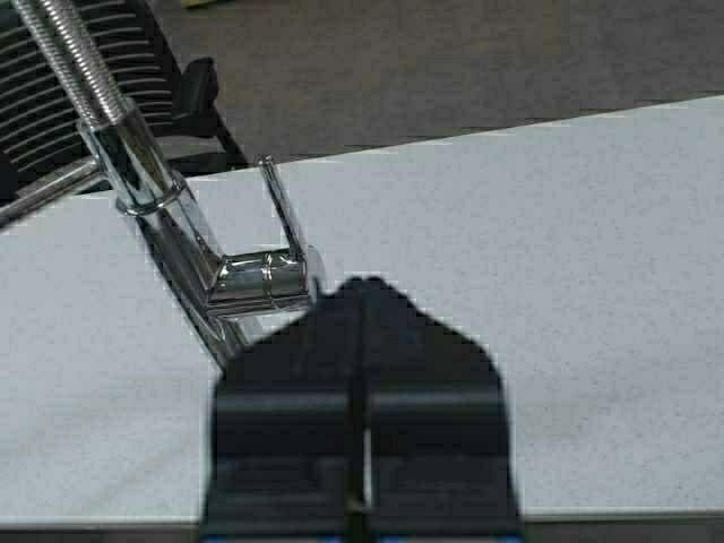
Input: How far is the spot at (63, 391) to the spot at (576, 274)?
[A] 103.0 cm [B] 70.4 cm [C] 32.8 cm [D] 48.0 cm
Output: D
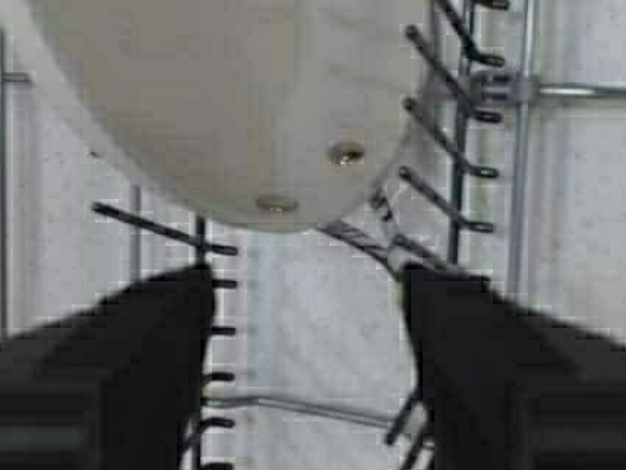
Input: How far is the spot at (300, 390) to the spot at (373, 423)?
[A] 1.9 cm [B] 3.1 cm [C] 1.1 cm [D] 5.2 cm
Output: B
